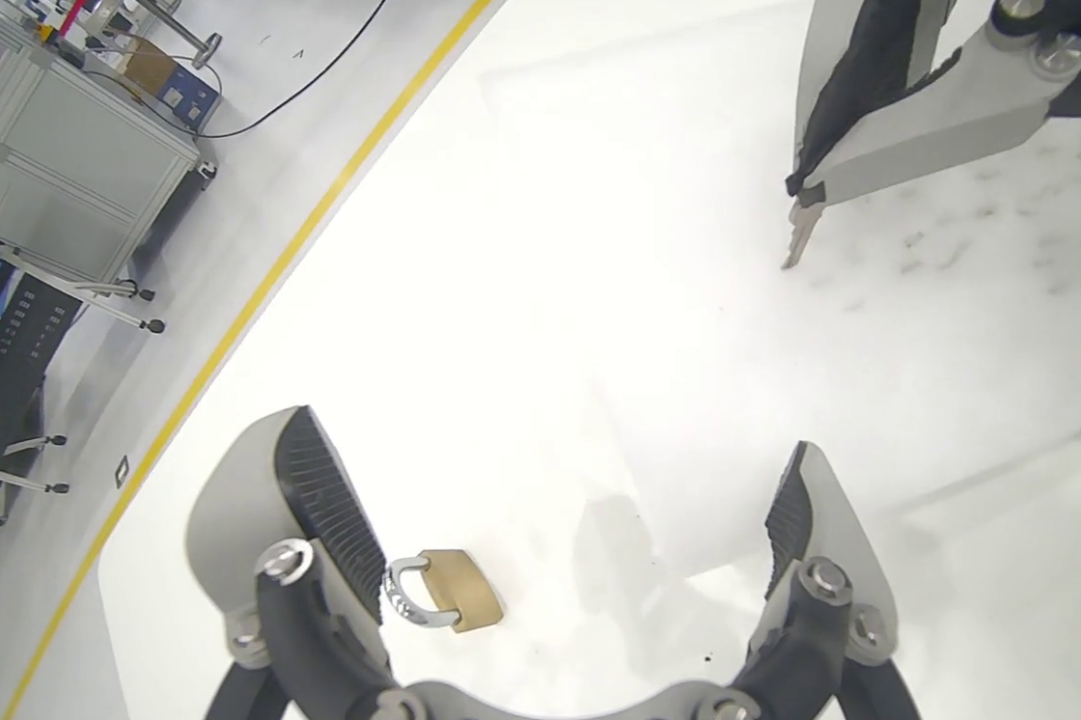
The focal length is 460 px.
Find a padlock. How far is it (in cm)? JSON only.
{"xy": [457, 584], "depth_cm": 22.7}
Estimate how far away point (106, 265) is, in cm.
225.3
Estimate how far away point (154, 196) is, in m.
2.236
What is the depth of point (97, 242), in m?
2.176
